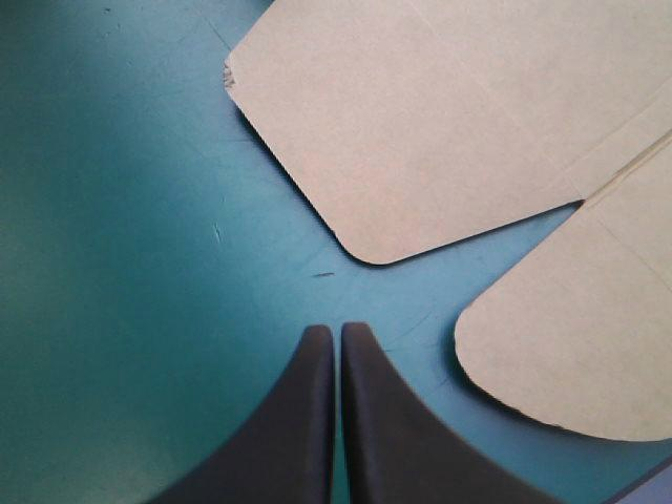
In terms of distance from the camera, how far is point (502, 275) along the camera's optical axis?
223 millimetres

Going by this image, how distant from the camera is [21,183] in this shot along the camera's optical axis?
0.241m

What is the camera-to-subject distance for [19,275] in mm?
228

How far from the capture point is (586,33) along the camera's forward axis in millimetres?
259

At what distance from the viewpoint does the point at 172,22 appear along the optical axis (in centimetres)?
26.7

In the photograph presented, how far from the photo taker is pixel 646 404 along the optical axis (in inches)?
8.07

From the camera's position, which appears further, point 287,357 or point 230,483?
point 287,357

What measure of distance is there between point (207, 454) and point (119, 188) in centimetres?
12.2

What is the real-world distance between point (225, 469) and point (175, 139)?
20.4cm

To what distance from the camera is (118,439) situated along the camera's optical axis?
8.10 inches

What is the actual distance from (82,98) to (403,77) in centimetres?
15.6

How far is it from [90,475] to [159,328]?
59 mm

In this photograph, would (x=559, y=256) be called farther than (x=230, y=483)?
Yes

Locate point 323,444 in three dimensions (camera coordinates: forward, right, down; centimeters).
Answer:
(7.3, -0.1, 3.0)

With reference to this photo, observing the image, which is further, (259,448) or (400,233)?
(400,233)

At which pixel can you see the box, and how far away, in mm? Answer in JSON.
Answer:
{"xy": [420, 126], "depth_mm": 246}

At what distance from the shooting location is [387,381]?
89 millimetres

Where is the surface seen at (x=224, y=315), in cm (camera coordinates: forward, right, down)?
(22.0, -4.6, 3.8)
